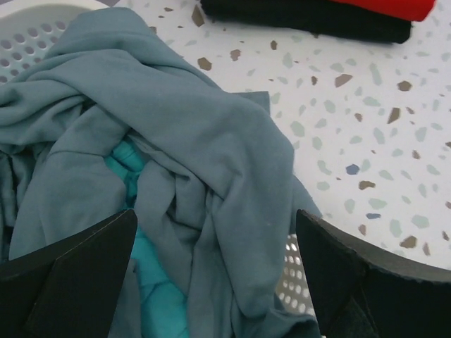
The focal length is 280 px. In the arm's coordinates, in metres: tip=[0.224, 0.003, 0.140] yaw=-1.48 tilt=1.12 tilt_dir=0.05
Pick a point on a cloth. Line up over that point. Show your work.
Cloth: at (215, 193)
Spot straight below the gripper: (211, 224)
Offset right in the image ≈ 0.002 m
Offset up in the image ≈ 0.022 m
Image right, in the arm's axes = (cos(yaw), sin(yaw)) = (cos(-1.48), sin(-1.48)) = (0.091, -0.996)
Image up, in the arm's axes = (-sin(yaw), cos(yaw)) = (0.996, 0.091)
Move = offset right · image right + offset up · image up = 0.002 · (0.091, -0.996) + 0.022 · (0.996, 0.091) = (0.022, 0.000) m
Goal = tip + move = (0.224, 0.003) + (0.022, 0.000) = (0.246, 0.003) m
Distance to move = √(0.022² + 0.000²) = 0.022 m
Lined up to begin with (within 0.02 m)? 0.022 ≥ 0.02, so no
